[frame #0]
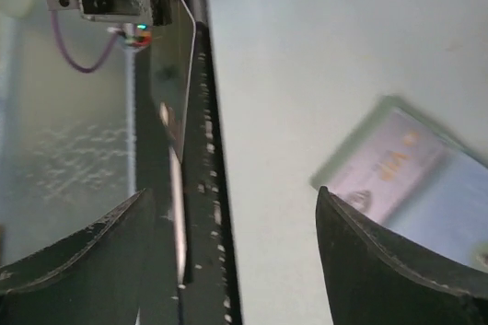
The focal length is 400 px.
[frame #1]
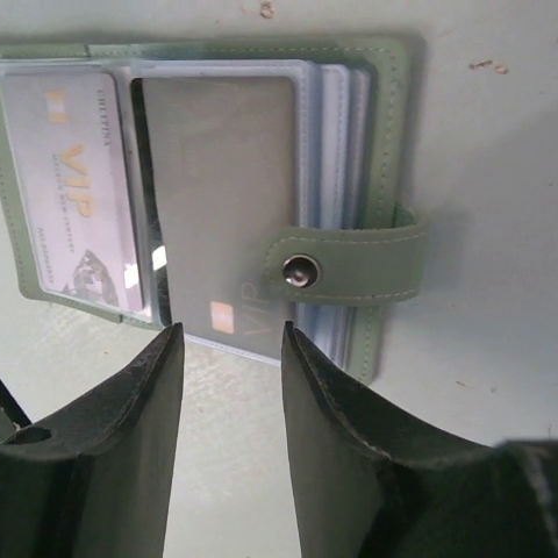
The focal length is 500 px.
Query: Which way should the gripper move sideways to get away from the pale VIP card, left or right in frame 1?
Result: right
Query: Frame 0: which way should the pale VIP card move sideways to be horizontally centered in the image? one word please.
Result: left
